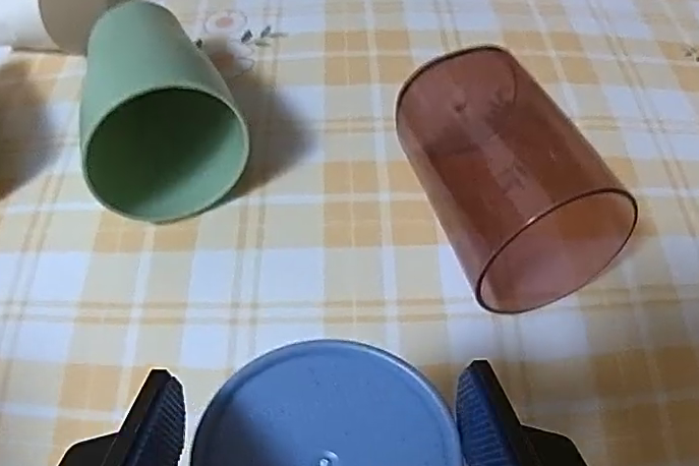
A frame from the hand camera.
Question: Suppose a coordinate system puts the green cup @ (163,125) at a lower x than the translucent brown cup @ (525,198). Toward which image side, right or left, does x increase? Return JSON.
Answer: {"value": "right"}

Question: If the green cup @ (163,125) and the translucent brown cup @ (525,198) were swept leftward together in the camera's view, which of the green cup @ (163,125) or the translucent brown cup @ (525,198) would be at the back, liable to be bumped from behind? Return JSON.
Answer: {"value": "the translucent brown cup"}

Question: If the green cup @ (163,125) is ranked as more distant from the camera than the translucent brown cup @ (525,198), is that ranking correct or wrong? Return JSON.
Answer: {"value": "correct"}

Question: Would the green cup @ (163,125) need a longer hook than the translucent brown cup @ (525,198) to pull it in to the camera? Return JSON.
Answer: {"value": "yes"}

